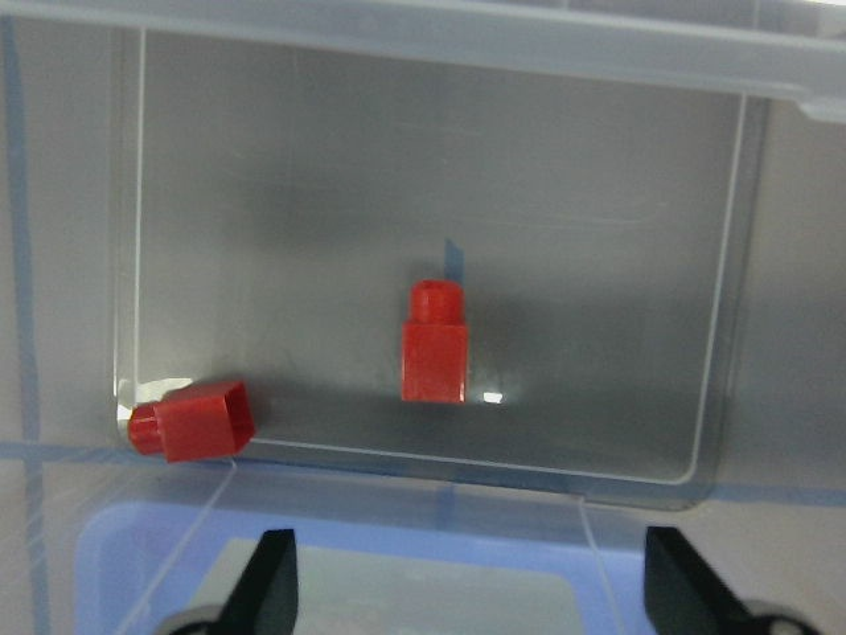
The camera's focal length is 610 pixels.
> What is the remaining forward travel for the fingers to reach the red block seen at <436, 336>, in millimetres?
Approx. 134 millimetres.
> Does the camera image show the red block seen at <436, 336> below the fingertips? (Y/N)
N.
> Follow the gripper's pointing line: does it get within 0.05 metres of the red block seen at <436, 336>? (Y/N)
Y.
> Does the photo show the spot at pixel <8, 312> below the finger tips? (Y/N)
N.
